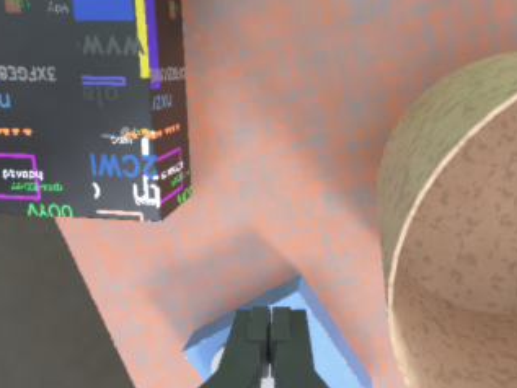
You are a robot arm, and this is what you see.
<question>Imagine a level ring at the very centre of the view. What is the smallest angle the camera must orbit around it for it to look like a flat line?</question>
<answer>71°</answer>
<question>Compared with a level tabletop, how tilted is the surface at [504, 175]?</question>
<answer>0°</answer>
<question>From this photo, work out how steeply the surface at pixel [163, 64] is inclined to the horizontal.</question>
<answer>90°</answer>
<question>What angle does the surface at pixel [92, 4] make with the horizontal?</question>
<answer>0°</answer>
